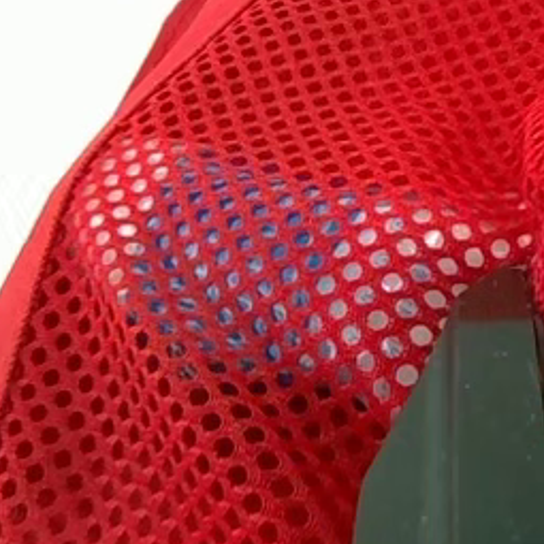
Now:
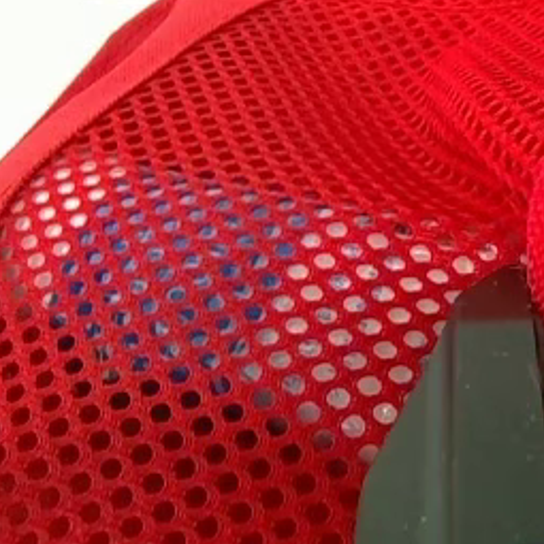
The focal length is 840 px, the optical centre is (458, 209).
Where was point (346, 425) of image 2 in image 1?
out of view
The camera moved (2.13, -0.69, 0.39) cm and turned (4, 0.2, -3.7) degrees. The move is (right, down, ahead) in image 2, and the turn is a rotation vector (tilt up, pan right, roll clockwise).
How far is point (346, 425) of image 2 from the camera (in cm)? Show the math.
Match in image 1: out of view, so can't triangulate
Estimated depth ≈ 9.8 cm
